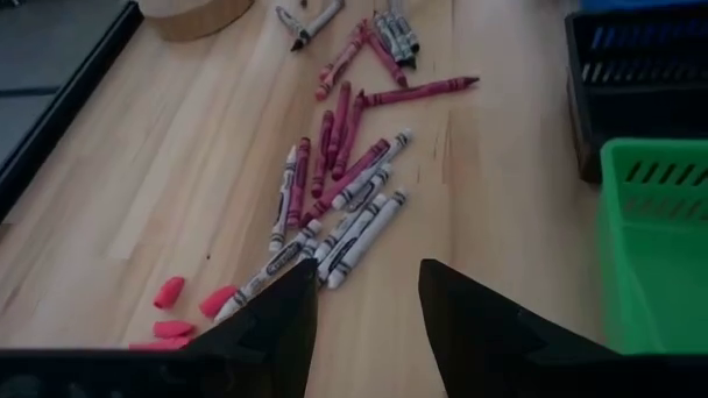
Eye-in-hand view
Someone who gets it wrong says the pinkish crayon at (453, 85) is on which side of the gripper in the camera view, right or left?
left
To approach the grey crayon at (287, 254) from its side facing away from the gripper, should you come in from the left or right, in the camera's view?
left
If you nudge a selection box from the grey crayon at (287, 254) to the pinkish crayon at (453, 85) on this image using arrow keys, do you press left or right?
right
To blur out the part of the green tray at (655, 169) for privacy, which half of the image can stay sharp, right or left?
left
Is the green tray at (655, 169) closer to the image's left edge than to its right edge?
no
